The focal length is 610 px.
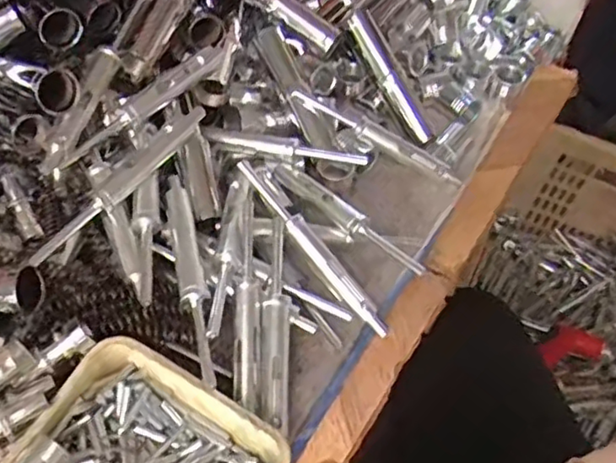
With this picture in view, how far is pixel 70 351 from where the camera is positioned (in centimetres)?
36.3

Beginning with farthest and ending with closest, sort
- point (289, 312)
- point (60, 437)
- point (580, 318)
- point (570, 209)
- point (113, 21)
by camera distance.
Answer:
point (570, 209) > point (580, 318) > point (113, 21) > point (289, 312) > point (60, 437)

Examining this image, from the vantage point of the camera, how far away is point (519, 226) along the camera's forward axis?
1147 millimetres

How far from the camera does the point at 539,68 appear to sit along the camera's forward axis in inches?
23.58

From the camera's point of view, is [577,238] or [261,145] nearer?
[261,145]

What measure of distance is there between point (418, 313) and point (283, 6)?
0.919 ft

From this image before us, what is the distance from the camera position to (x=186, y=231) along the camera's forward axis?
410 millimetres

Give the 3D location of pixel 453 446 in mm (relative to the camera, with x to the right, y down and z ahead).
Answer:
(166, 245, 698)

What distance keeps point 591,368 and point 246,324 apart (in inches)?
26.99

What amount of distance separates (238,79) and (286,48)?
53 mm

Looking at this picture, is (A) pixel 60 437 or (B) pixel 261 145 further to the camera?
(B) pixel 261 145

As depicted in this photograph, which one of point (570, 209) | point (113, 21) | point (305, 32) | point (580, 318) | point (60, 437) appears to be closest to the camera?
point (60, 437)

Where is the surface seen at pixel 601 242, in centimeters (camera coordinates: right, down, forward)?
(52.2, 1.9, 109.0)

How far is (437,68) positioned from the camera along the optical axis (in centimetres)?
58.3

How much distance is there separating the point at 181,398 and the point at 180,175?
0.164 metres

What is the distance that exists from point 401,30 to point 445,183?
17.1 centimetres

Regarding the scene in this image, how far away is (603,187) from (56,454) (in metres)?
0.945

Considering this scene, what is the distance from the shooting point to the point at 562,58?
2.118 feet

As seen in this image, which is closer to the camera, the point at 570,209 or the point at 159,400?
the point at 159,400

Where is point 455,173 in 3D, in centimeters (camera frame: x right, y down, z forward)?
(12.3, -4.8, 51.3)

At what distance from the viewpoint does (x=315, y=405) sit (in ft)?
1.284

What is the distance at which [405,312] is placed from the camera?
442mm

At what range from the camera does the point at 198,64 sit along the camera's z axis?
1.513ft
